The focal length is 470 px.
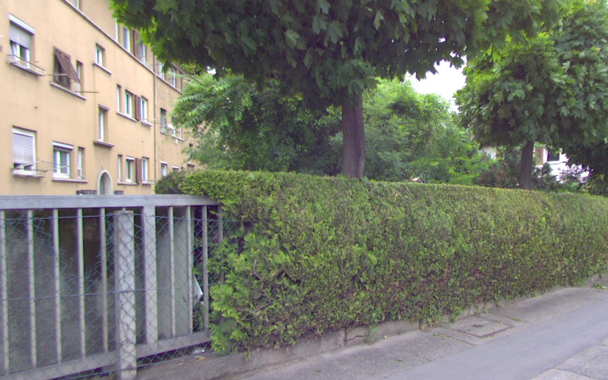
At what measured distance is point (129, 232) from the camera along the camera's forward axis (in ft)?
10.2

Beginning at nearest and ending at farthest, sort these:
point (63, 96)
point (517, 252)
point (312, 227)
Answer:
point (312, 227) < point (517, 252) < point (63, 96)

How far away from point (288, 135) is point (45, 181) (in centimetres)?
786

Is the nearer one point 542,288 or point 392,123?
point 542,288

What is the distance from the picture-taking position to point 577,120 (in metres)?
7.20

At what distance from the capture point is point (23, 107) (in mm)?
13851

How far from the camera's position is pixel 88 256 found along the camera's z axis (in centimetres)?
319

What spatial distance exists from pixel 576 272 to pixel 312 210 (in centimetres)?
635

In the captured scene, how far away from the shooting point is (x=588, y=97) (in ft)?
22.6

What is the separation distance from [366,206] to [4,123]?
12.2 m

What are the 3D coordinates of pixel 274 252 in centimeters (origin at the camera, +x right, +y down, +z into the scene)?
(-23, 48, 376)

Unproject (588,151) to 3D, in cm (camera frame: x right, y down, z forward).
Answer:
(648, -84, 1043)

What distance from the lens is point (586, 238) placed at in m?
7.99

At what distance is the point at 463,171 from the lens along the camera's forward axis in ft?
46.1

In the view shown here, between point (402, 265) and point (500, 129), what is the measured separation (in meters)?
4.01

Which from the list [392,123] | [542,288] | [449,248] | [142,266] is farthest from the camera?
[392,123]

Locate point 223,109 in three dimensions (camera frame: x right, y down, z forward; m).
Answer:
(-2.02, -1.96, 12.06)

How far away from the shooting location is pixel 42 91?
14.8m

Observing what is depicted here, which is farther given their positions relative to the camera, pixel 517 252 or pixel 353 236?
pixel 517 252

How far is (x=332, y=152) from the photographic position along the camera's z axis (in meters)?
13.3

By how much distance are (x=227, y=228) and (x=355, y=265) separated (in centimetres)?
127

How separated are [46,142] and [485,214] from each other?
13.8 m

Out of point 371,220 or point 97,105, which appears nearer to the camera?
point 371,220
